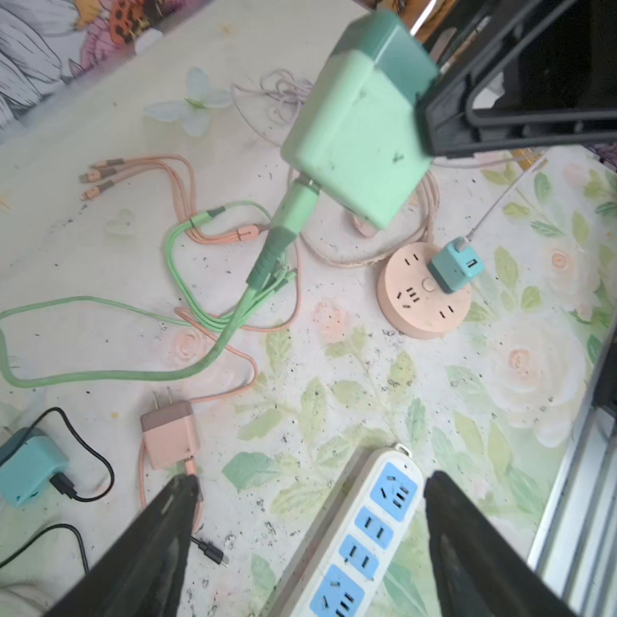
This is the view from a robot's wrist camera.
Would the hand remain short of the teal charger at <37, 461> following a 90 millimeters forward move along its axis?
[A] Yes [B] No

[A]

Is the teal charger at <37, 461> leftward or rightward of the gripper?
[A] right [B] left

[B]

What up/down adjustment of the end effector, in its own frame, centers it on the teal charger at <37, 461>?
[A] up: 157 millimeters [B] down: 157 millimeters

[B]

